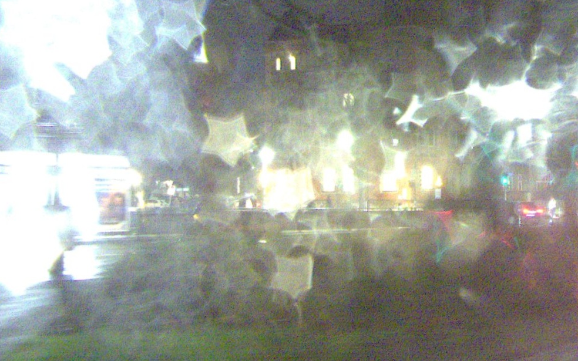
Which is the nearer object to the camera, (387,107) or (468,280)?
(468,280)

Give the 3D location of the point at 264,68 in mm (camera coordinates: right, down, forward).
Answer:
(-2474, -10929, 59489)

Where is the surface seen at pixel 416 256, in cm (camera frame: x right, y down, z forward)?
(200, 114, 894)

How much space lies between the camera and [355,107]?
169 feet

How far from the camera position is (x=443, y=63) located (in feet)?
32.9

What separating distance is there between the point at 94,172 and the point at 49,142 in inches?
349

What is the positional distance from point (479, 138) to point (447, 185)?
151 ft

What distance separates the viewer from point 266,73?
59.4m

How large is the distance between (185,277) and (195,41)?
2.90 meters

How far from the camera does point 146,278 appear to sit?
7618mm

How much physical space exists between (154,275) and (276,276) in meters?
1.71

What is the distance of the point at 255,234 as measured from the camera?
35.8 feet

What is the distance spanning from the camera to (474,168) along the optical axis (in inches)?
412

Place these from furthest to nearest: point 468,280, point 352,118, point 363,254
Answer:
1. point 352,118
2. point 363,254
3. point 468,280

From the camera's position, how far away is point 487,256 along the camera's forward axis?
8.88 meters

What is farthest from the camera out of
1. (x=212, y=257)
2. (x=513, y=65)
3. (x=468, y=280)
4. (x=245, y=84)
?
(x=245, y=84)

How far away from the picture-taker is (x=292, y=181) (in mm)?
58448

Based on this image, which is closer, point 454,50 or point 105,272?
point 105,272

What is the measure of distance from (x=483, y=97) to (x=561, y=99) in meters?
6.38

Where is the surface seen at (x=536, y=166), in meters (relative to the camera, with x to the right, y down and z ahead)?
(25.19, -1.32, 57.19)

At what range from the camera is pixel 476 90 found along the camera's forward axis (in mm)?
10270

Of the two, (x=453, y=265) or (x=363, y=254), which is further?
(x=363, y=254)

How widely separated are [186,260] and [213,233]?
1789mm
